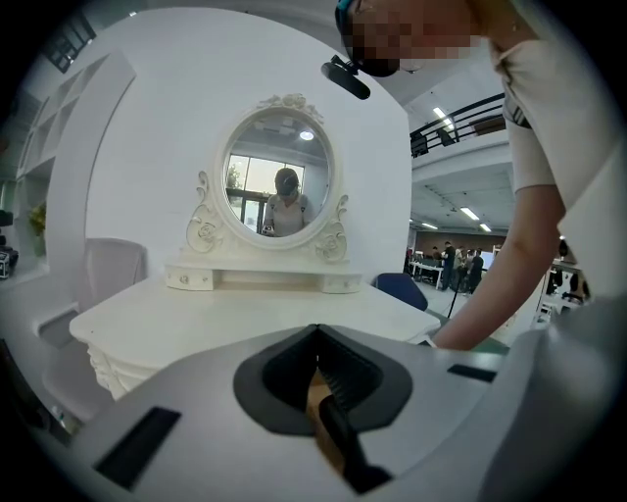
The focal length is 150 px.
Query: How far away does pixel [403, 216] sit from the point where this was shot? A rough figure will do.
Result: I'd say 29 in.
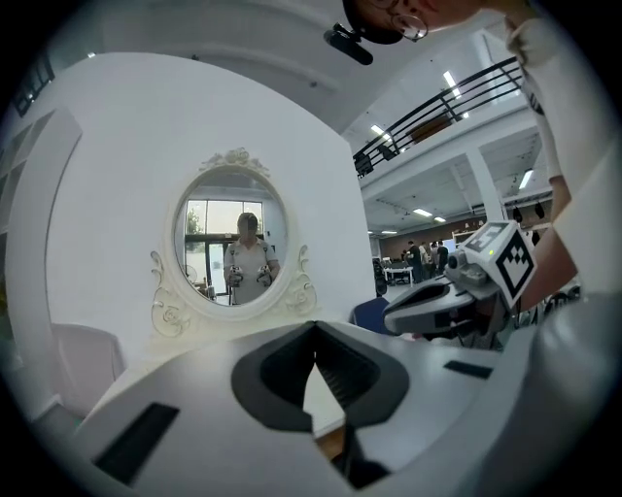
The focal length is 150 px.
Query: How far away does pixel [304, 118] sit from the point where this was shot? A rough figure will do.
Result: I'd say 30 in.
